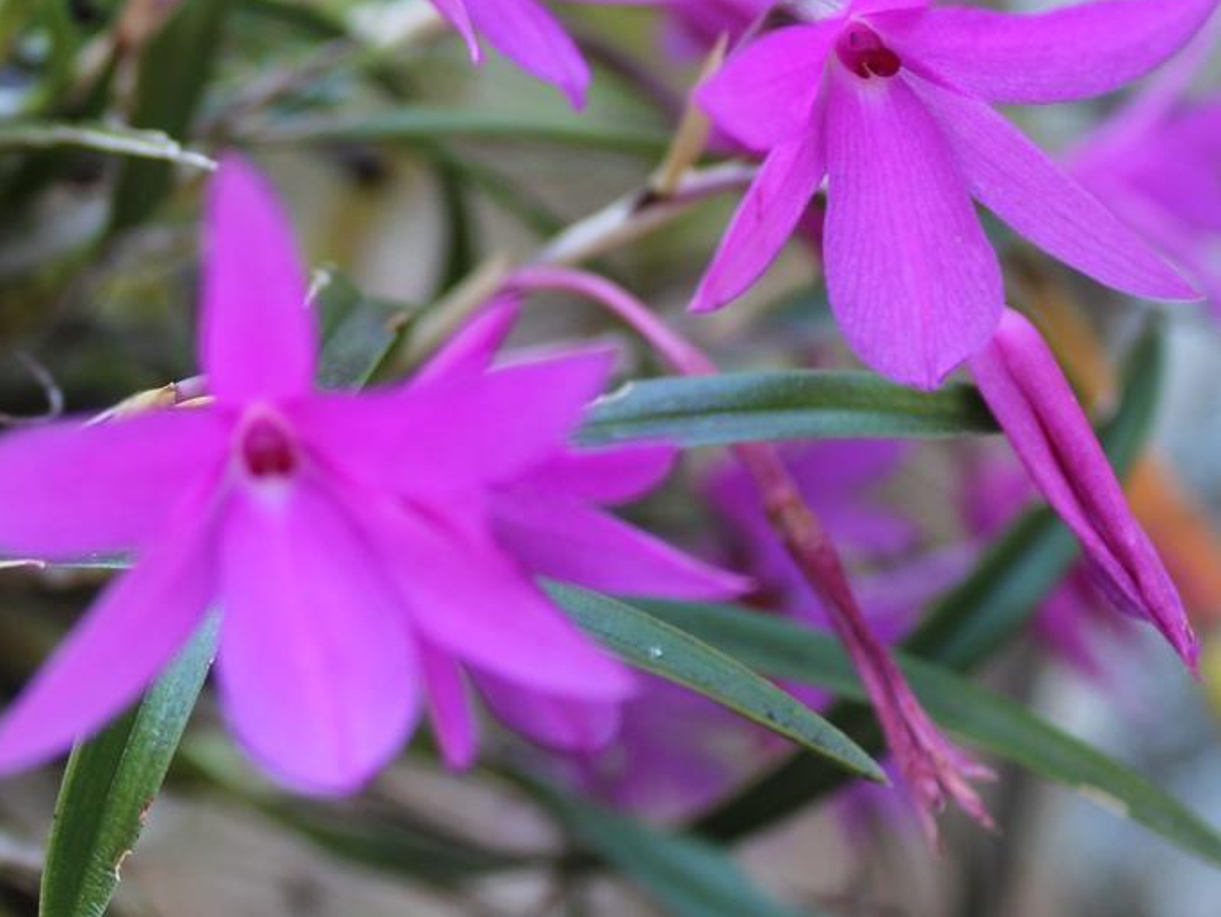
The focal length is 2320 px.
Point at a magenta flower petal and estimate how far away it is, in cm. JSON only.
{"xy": [1045, 41], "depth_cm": 12.8}
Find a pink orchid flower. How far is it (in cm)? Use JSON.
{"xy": [291, 531], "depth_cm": 11.2}
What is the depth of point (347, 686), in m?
0.110
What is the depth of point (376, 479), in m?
0.112
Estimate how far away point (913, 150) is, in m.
0.132
